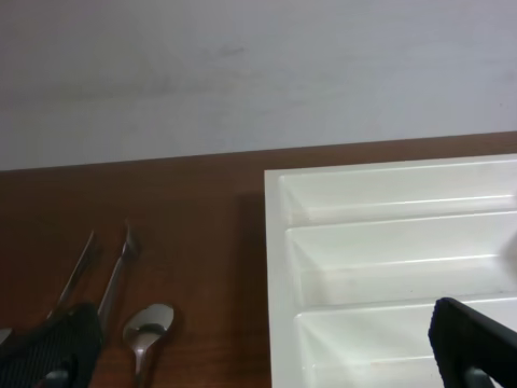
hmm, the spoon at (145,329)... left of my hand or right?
left
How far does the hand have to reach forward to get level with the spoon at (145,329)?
about 0.147 metres
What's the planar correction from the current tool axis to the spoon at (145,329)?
left 0.106 metres, down 0.164 metres
